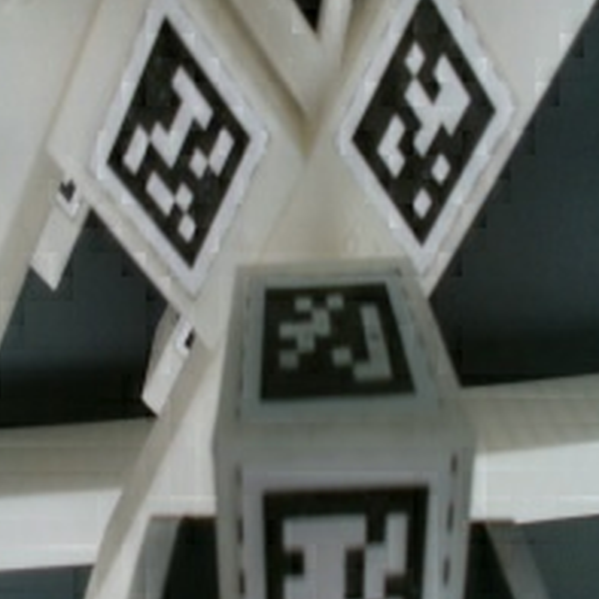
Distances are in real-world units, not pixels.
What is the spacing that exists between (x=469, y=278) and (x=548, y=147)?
0.138 feet

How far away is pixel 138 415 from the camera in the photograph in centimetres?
21.5

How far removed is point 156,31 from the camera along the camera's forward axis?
87 millimetres

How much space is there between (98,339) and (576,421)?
0.202m

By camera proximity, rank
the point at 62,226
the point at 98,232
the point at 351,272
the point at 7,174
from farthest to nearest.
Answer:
1. the point at 98,232
2. the point at 62,226
3. the point at 7,174
4. the point at 351,272

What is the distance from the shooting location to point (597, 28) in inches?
7.30

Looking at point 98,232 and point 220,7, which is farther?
point 98,232

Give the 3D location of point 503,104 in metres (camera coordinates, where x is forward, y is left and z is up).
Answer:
(0.091, -0.038, 0.021)

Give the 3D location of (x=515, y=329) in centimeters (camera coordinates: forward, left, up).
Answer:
(21.3, -9.5, -0.8)

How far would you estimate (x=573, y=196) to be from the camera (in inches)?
7.89

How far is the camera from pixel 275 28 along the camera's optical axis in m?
0.094

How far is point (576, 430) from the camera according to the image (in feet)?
0.651

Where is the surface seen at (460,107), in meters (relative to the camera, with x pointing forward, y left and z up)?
(0.091, -0.030, 0.020)

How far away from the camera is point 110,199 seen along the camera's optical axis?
9.3cm

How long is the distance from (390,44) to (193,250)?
0.144 feet

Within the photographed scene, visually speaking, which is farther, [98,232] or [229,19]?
[98,232]

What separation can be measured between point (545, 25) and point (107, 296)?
0.171 metres

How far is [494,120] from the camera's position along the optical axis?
91 mm

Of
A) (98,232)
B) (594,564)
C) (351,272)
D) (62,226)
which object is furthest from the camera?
(594,564)

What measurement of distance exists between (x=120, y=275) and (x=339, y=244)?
0.437 ft

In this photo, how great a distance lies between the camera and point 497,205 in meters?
0.200

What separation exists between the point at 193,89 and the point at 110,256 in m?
0.124
